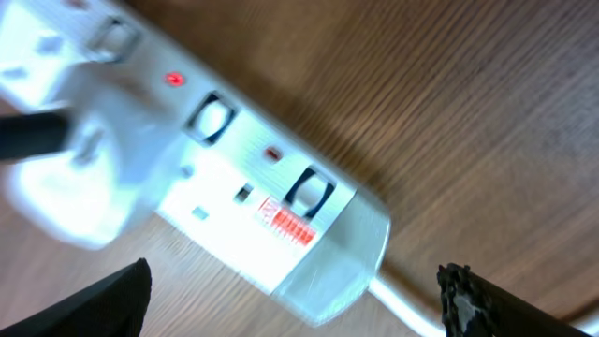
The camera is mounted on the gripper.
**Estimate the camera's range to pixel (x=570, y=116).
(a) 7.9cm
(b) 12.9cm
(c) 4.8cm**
(b)

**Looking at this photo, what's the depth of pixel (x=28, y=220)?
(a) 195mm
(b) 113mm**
(a)

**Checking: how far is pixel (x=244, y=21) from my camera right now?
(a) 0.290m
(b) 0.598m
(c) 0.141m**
(c)

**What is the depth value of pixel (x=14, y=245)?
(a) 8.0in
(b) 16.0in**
(a)

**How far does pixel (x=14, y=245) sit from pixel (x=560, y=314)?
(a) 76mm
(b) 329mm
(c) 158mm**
(b)

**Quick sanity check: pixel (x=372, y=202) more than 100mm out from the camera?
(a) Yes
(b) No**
(a)

